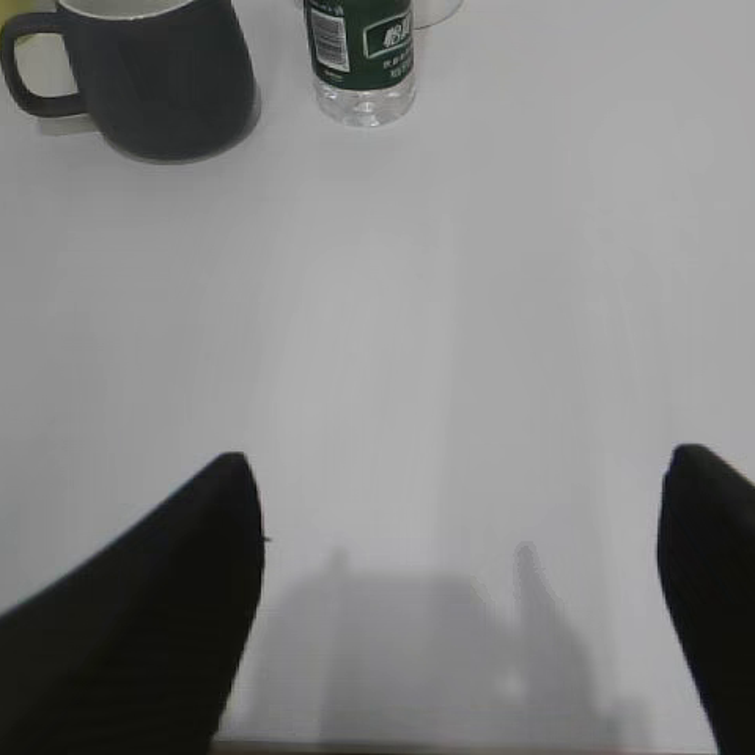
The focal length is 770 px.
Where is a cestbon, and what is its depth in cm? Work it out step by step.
Location: (362, 54)
Edge pixels: (312, 65), (414, 59)
Apparent span = √((414 − 312)² + (65 − 59)²) = 102 px
True span ≈ 5.4 cm
Depth = focal length × true span ÷ apparent span = 770 × 5.4 ÷ 102 = 40.8 cm
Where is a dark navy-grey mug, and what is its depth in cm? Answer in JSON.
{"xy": [148, 81], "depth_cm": 36.0}
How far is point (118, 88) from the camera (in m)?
0.363
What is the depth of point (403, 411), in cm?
31.4
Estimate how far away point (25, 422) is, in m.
0.308
